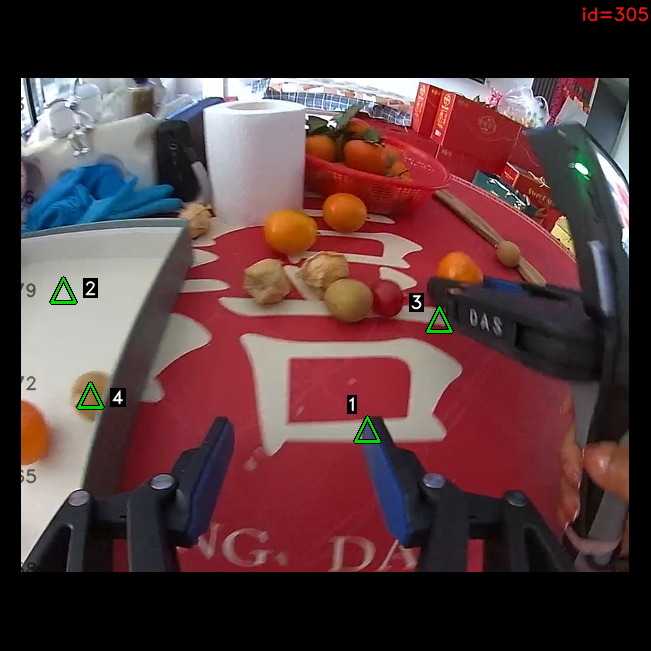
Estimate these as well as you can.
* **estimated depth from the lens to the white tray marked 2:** 161 mm
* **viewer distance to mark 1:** 108 mm
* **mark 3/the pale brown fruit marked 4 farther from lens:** Mark 3
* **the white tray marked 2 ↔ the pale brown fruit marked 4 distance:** 125 mm
